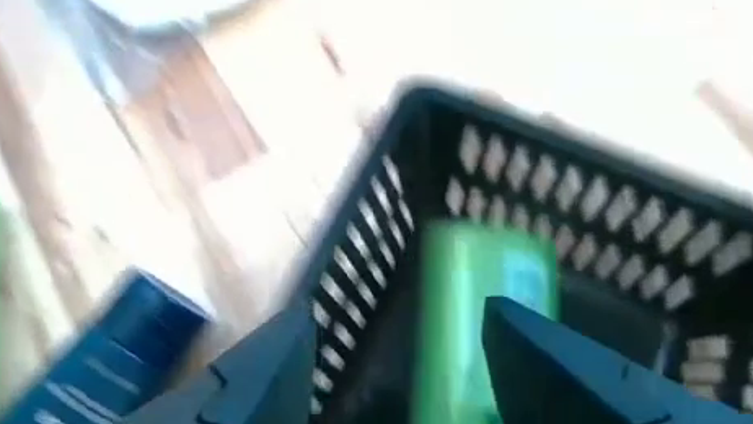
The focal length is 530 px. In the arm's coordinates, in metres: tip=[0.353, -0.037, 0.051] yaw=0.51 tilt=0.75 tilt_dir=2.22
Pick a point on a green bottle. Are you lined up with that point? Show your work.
Green bottle: pixel (468, 357)
Spot straight below the gripper: (414, 346)
Offset right in the picture ≈ 0.014 m
Offset up in the picture ≈ -0.004 m
Picture right, in the arm's axes = (cos(yaw), sin(yaw)) = (cos(0.51), sin(0.51)) = (0.873, 0.488)
Picture up, in the arm's axes = (-sin(yaw), cos(yaw)) = (-0.488, 0.873)
Move = offset right × picture right + offset up × picture up = 0.014 × (0.873, 0.488) + (-0.004) × (-0.488, 0.873) = (0.014, 0.003) m
New position = tip + move = (0.353, -0.037) + (0.014, 0.003) = (0.367, -0.034) m
Length of the move = √(0.014² + 0.003²) = 0.014 m
Lined up (within 0.02 m)? 0.014 < 0.02, so yes
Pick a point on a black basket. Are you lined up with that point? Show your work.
Black basket: pixel (608, 258)
Spot straight below the gripper: (414, 346)
Offset right in the picture ≈ 0.056 m
Offset up in the picture ≈ 0.025 m
Picture right, in the arm's axes = (cos(yaw), sin(yaw)) = (cos(0.51), sin(0.51)) = (0.873, 0.488)
Picture up, in the arm's axes = (-sin(yaw), cos(yaw)) = (-0.488, 0.873)
Move = offset right × picture right + offset up × picture up = 0.056 × (0.873, 0.488) + 0.025 × (-0.488, 0.873) = (0.037, 0.049) m
New position = tip + move = (0.353, -0.037) + (0.037, 0.049) = (0.390, 0.012) m
Length of the move = √(0.037² + 0.049²) = 0.061 m
Lined up (within 0.02 m)? 0.061 ≥ 0.02, so no
